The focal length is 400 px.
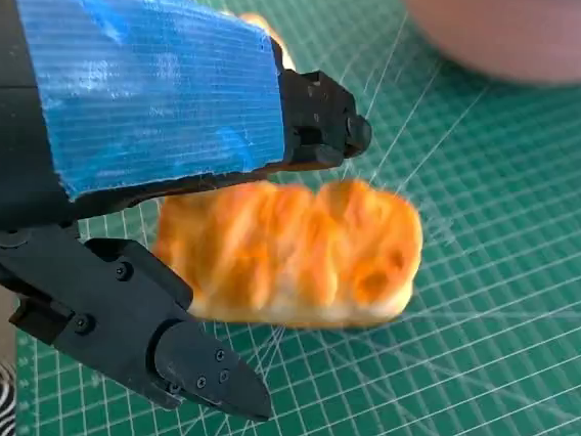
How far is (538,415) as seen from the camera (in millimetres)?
156

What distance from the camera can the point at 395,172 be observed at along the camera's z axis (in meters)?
0.22

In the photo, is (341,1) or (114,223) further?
(341,1)

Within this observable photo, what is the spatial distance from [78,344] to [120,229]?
0.15m

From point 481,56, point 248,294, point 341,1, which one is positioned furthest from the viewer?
point 341,1

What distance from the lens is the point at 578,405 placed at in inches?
6.16

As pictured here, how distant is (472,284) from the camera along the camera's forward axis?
0.603 feet

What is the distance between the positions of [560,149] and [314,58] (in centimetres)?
15.5

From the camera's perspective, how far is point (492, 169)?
0.21 metres

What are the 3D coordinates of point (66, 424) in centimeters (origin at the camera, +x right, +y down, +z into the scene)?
(-9.4, 8.6, 16.4)

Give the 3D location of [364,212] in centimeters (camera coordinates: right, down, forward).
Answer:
(2.9, -0.2, 15.8)

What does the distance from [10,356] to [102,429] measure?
0.191ft

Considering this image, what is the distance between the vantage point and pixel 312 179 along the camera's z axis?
8.56 inches

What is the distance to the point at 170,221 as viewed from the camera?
0.506 feet

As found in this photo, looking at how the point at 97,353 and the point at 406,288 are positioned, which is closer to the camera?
the point at 97,353

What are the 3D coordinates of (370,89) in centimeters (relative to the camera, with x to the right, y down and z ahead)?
(5.0, -7.9, 24.9)

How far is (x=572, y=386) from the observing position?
0.16m

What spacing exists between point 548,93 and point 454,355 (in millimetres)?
171

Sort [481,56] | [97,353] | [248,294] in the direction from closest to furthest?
[97,353] < [248,294] < [481,56]

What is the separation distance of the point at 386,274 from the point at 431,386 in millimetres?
54

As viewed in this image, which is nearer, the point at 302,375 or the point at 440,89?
the point at 302,375

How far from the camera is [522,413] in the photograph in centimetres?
15.6

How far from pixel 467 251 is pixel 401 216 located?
0.06 meters
